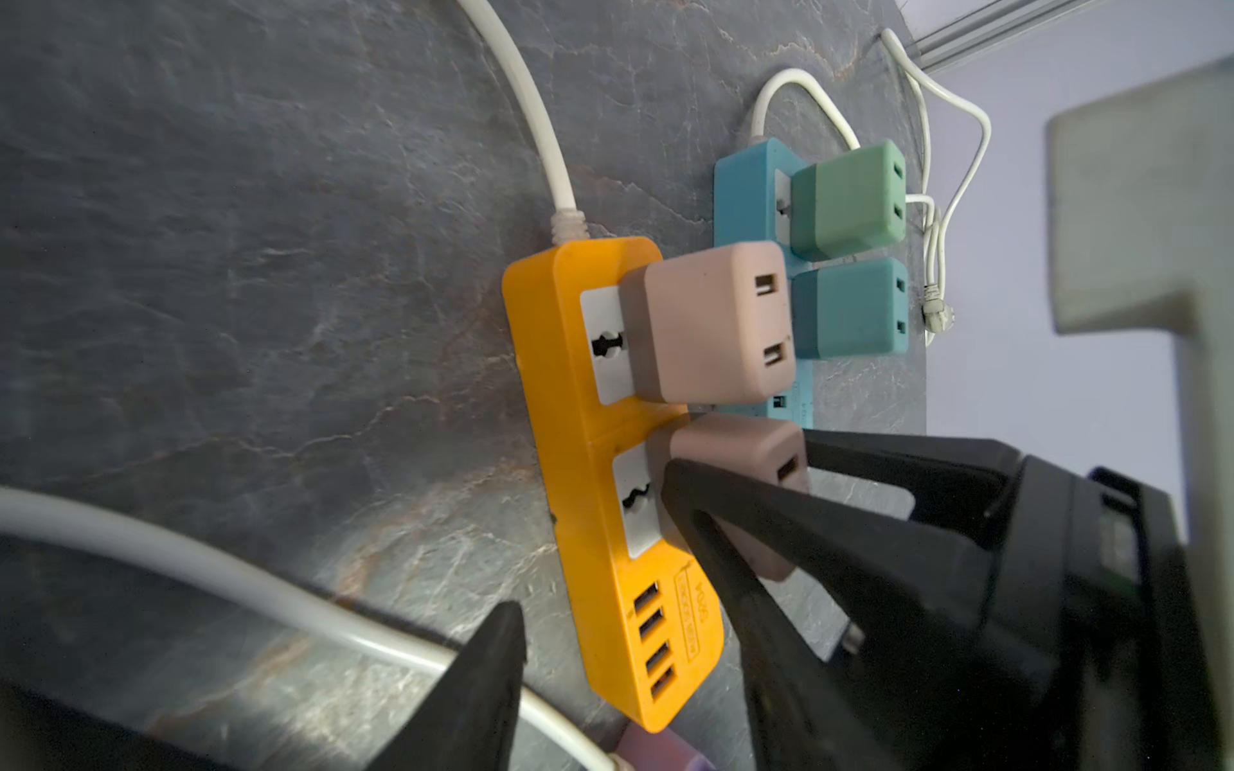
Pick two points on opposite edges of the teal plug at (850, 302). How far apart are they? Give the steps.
Real size ≈ 4.0 cm
Opposite edges: (848, 264), (854, 356)
Size in pixels = √((854 - 848)² + (356 - 264)²) = 92 px
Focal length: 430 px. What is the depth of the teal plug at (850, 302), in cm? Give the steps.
Distance from the camera = focal length × real size / size in pixels = 430 × 4.0 / 92 = 18.7 cm
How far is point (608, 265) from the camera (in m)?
0.13
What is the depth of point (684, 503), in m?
0.13
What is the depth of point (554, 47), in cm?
16.3
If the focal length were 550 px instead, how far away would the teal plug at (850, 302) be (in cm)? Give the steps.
Distance from the camera = focal length × real size / size in pixels = 550 × 4.0 / 92 = 23.9 cm
